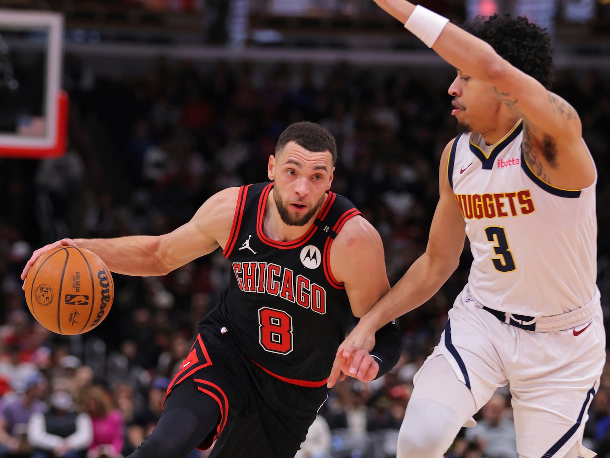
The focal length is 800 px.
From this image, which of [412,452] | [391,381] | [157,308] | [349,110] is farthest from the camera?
[349,110]

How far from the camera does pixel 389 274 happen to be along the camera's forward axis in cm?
1411

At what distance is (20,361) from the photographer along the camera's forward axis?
37.9 feet

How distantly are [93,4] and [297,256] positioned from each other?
14.8 metres

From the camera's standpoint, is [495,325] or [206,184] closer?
[495,325]

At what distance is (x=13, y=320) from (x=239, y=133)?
6.39 meters

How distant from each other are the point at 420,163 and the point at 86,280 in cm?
1214

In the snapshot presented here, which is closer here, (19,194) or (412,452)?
(412,452)

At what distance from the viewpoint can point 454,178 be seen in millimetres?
4256

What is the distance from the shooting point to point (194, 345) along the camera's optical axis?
4.97 metres

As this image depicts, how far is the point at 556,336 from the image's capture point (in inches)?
158

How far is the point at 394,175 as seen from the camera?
15806 millimetres

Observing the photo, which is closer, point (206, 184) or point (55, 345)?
point (55, 345)

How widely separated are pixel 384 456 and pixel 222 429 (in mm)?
5744

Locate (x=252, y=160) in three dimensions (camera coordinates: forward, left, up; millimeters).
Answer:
(16140, 1057, 1375)

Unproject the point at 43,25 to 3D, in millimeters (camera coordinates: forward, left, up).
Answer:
(11275, 3655, 2842)

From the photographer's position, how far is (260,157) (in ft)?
53.5

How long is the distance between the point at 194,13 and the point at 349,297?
14987 millimetres

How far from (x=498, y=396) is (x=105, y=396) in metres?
5.03

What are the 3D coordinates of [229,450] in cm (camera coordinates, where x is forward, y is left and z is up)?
(485, 45, -134)

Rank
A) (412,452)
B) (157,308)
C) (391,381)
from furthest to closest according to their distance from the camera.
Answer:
(157,308) > (391,381) > (412,452)

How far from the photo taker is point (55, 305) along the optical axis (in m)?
4.74

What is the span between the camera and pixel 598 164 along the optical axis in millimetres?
16532
